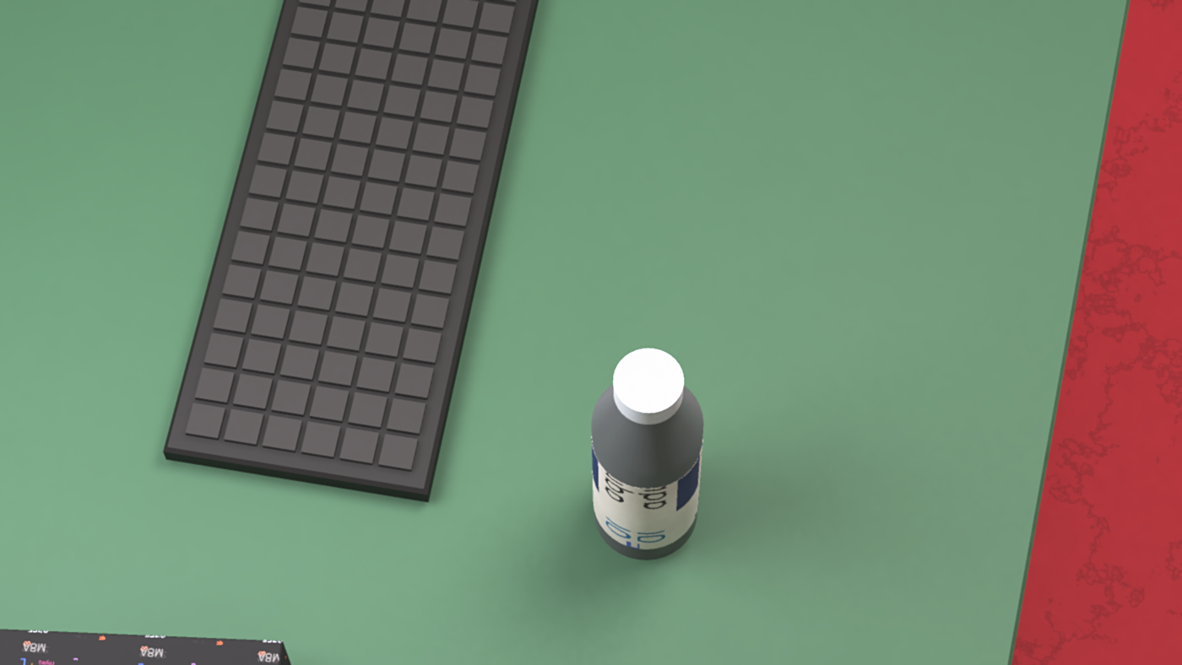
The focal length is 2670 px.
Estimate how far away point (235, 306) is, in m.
1.311
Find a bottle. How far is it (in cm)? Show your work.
Location: (647, 457)
Edge pixels: (592, 454), (701, 454)
Span in pixels = 701 − 592 = 109 px
True span ≈ 4.8 cm
Distance from the camera = focal length × true span ÷ span in pixels = 2670 × 4.8 ÷ 109 = 117.6 cm
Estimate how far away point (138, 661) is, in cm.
120.5
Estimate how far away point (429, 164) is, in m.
1.344
